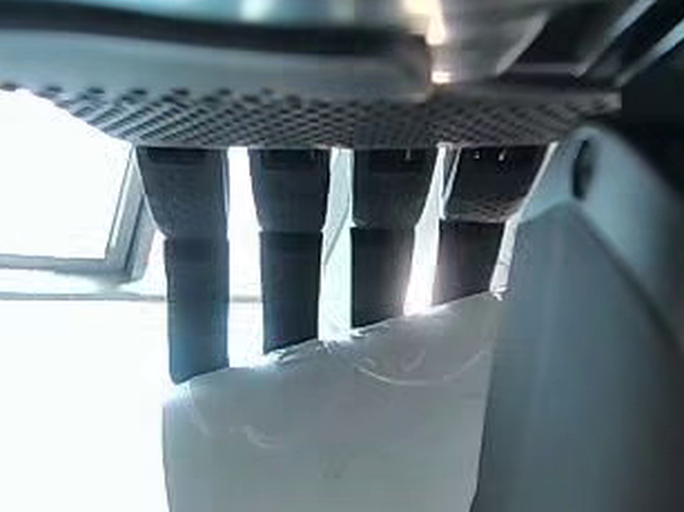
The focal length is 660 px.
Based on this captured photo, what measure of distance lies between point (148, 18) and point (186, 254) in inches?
3.35

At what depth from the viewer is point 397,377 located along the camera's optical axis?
101mm

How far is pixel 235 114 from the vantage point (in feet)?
0.24

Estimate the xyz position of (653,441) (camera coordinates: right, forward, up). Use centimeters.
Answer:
(2.3, 4.8, -1.4)

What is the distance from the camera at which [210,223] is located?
0.13 m

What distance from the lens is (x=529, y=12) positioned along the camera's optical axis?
0.05 metres

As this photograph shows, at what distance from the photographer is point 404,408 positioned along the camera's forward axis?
0.314ft

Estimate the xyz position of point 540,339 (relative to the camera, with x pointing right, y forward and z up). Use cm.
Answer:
(1.7, 5.8, -0.7)

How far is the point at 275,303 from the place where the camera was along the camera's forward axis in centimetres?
14.5

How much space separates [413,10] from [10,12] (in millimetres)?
31

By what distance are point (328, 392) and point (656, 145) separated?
63 mm

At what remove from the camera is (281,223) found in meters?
0.14

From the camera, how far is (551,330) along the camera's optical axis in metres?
0.06

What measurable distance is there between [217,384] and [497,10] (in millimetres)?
75

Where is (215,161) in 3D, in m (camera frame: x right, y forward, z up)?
(-0.022, 0.119, 0.017)

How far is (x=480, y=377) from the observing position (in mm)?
97
